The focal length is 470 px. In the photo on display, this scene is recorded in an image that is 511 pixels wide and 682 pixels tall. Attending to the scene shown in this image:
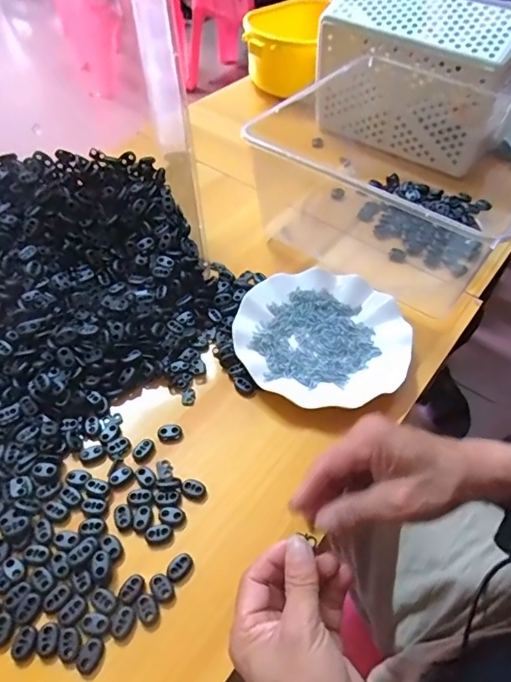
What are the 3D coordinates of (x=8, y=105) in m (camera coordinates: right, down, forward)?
(-0.265, -0.252, 0.534)

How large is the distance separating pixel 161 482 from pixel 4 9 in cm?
48.5

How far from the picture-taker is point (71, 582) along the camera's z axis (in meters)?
0.355

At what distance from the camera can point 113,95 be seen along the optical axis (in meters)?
0.556

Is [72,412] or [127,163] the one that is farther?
[127,163]

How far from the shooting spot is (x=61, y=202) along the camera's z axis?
1.840 feet

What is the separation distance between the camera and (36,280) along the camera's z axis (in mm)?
517

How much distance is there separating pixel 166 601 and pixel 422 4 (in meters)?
0.776

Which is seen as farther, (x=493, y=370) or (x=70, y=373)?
(x=493, y=370)

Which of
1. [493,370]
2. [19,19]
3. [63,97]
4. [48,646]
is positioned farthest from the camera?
[493,370]

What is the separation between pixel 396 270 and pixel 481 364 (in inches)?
28.29

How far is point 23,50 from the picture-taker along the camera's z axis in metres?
0.515

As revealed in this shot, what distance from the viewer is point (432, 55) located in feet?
2.033

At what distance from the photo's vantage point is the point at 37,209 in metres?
0.548

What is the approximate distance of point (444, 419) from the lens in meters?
1.016

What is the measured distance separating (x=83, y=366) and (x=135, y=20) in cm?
36.1

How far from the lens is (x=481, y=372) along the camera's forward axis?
3.844 ft

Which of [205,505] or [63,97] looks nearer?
[205,505]

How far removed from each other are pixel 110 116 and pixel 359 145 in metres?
0.405

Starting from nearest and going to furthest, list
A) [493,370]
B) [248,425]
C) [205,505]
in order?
[205,505] → [248,425] → [493,370]

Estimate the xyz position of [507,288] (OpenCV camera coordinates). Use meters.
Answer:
(0.721, -0.147, 1.309)

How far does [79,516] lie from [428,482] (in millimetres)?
280

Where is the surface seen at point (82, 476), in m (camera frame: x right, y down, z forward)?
(-0.149, 0.118, 0.409)
